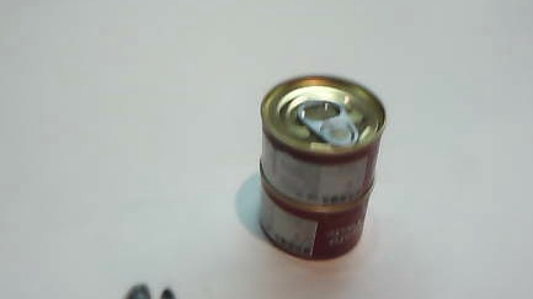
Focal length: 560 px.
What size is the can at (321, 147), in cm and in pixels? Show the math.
Real span ≈ 8.5 cm
Endpoints: (320, 258), (323, 77)
Span in pixels = √((323 − 320)² + (258 − 77)²) = 181 px
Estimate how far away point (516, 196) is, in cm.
29.8
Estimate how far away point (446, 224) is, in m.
0.28
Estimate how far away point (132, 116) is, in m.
0.36
